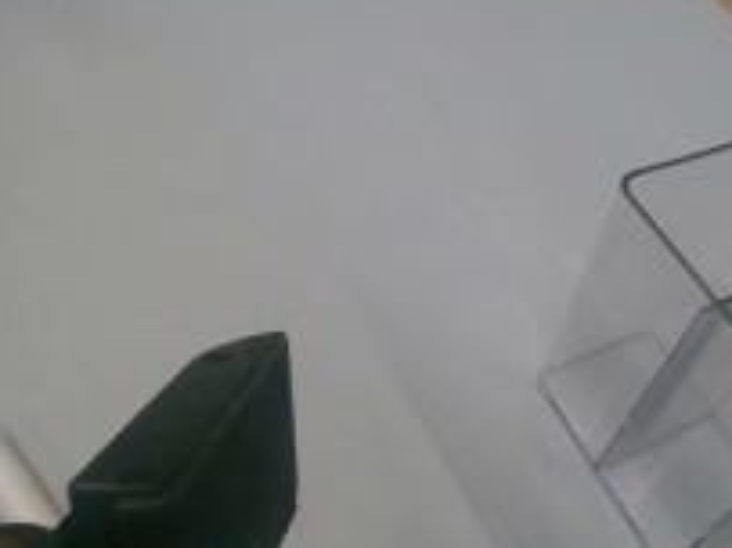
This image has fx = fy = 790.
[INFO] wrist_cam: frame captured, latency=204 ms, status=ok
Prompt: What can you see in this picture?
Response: A dark gripper finger reaches over a plain pale surface, with a clear divided container at the right and part of a white object at the lower left.

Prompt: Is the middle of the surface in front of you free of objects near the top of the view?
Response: Yes, that part of the surface is empty.

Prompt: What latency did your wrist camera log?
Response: 204 ms

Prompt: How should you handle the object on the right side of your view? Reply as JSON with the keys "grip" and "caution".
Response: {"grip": "Hold one thin wall gently between the fingers, with light force", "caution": "The walls are see-through and hard to detect, so approach slowly and avoid knocking or scratching them"}

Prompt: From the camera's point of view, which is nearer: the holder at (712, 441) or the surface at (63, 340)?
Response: the holder at (712, 441)

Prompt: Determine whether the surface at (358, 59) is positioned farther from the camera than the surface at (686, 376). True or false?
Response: true

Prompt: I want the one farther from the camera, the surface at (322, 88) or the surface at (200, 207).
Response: the surface at (322, 88)

